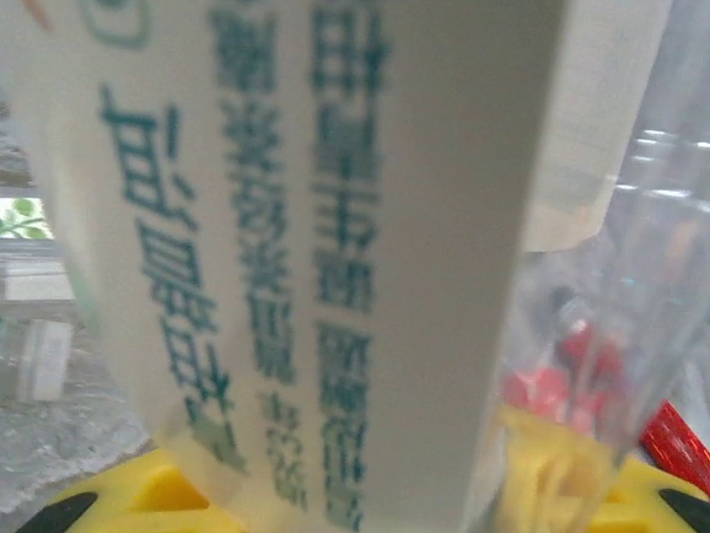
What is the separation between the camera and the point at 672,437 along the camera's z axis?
1.256ft

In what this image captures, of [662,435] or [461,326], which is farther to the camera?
[662,435]

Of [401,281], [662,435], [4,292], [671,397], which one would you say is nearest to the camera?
[401,281]

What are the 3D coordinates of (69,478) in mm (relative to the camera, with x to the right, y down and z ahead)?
(-143, 106, 243)

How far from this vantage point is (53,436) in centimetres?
25.0

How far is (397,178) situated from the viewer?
0.04m

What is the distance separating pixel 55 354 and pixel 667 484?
255 millimetres

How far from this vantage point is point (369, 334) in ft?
0.16

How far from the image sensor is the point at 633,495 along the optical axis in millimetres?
65

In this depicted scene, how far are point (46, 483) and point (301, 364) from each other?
0.835 feet

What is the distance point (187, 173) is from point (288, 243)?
13 mm

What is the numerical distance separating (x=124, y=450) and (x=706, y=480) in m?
0.42

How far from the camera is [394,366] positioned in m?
0.05

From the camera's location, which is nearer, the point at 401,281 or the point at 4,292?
the point at 401,281

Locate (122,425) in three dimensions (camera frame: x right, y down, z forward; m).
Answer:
(-0.127, 0.087, 0.265)

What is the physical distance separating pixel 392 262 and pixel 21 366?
24.6 cm

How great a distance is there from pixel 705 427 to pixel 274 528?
1.784 ft

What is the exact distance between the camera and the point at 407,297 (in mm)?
46

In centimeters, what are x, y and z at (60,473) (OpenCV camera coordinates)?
(-14.7, 10.3, 24.2)

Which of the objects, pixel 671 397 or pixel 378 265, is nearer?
pixel 378 265

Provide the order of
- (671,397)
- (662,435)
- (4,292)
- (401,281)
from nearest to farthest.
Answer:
(401,281), (4,292), (662,435), (671,397)

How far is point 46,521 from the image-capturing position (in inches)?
2.48

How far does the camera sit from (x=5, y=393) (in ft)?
0.73
